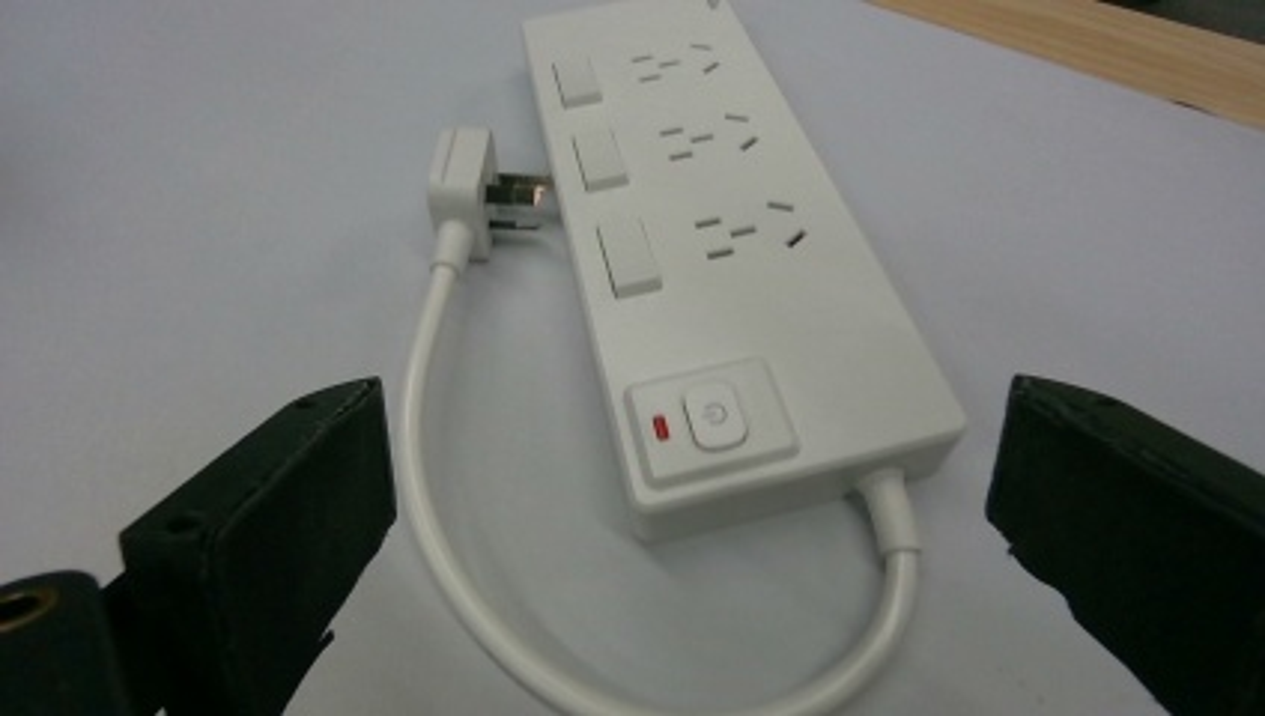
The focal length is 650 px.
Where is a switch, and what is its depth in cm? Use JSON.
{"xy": [574, 70], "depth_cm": 24.2}
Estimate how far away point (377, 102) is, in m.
0.286
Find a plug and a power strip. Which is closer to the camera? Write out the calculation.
Plug: pixel (472, 189), depth ≈ 20.4 cm
Power strip: pixel (780, 395), depth ≈ 16.6 cm
Comparison: 16.6 < 20.4
Closer to the camera: power strip
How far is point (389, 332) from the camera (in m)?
0.216
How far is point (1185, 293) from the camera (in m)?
0.206
